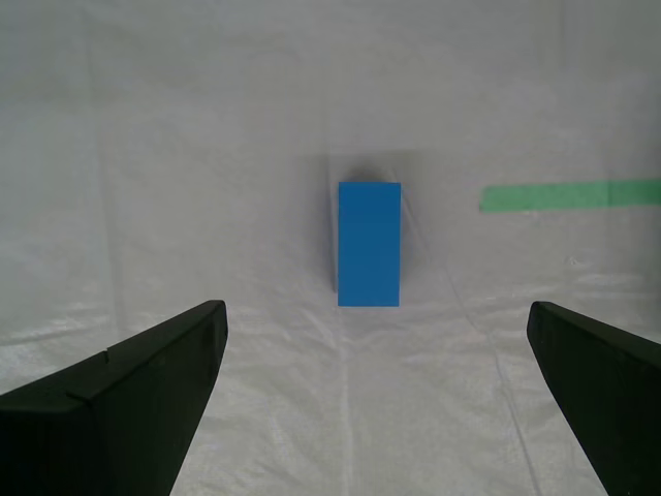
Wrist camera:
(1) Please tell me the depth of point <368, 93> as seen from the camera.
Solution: about 288 millimetres
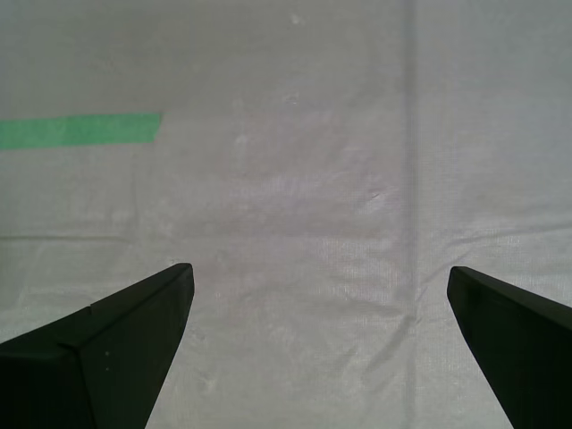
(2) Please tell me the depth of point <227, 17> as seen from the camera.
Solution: about 214 millimetres
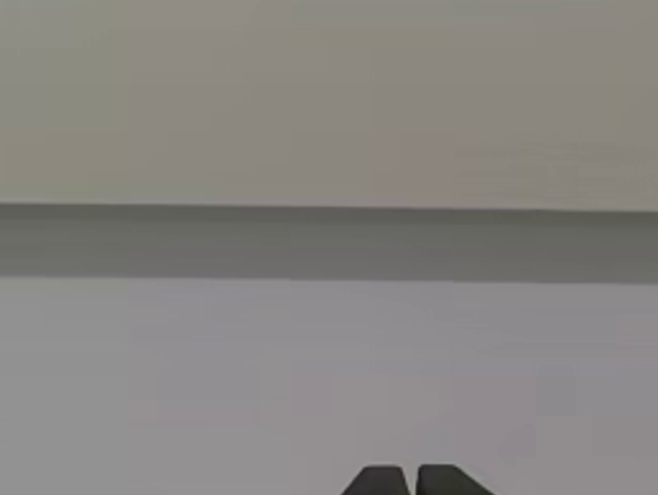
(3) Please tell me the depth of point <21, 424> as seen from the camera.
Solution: about 534 millimetres
